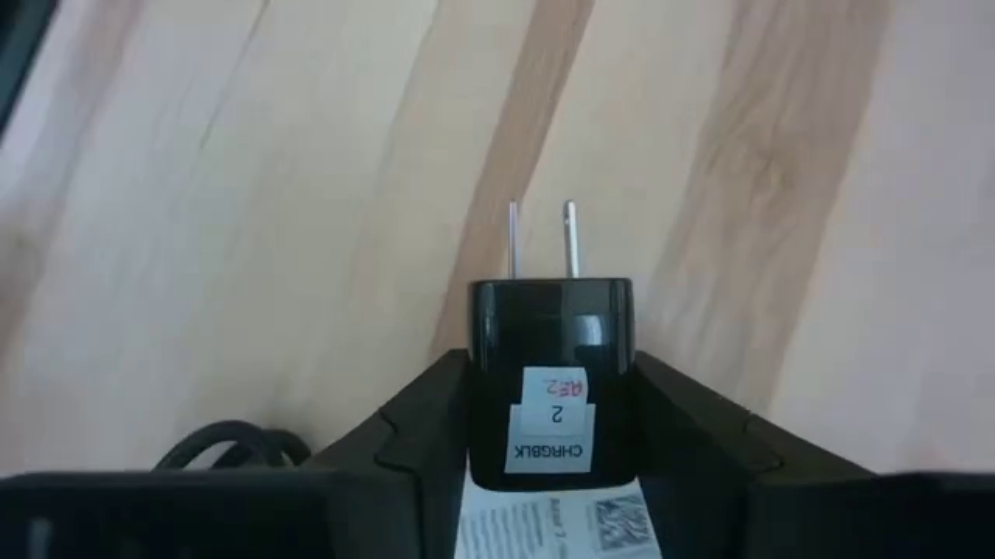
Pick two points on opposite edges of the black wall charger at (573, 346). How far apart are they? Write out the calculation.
True span ≈ 3.1 cm
Edges: (470, 346), (633, 346)
Apparent span = 633 - 470 = 163 px
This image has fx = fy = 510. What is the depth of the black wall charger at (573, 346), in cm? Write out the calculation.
Distance from the camera = focal length · true span / apparent span = 510 · 3.1 / 163 = 9.7 cm
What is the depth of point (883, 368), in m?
0.151
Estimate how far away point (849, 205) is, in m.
0.152
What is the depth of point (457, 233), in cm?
14.4
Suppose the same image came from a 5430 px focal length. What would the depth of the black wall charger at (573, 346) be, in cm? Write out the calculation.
Distance from the camera = focal length · true span / apparent span = 5430 · 3.1 / 163 = 103.3 cm
